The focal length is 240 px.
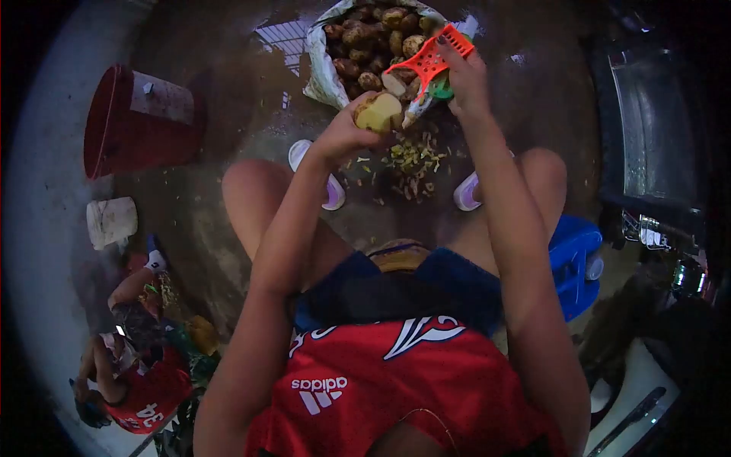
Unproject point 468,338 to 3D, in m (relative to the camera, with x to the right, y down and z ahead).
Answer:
(0.116, 0.123, 0.221)

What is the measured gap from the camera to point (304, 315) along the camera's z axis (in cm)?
31.2

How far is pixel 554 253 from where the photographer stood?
43.6 centimetres

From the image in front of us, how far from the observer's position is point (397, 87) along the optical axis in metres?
0.257

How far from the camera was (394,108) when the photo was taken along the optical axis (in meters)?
0.254

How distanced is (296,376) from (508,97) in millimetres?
973

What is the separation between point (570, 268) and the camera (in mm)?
423

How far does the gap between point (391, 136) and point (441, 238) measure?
1.225 ft

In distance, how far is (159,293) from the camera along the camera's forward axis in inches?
40.10

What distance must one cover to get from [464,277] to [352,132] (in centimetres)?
27.0

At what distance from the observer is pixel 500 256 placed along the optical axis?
0.281m

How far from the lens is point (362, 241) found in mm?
827

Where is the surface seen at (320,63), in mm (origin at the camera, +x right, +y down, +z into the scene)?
(-107, -403, 470)

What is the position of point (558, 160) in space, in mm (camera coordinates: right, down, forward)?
(297, -101, 256)

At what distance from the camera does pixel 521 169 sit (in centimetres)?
27.9
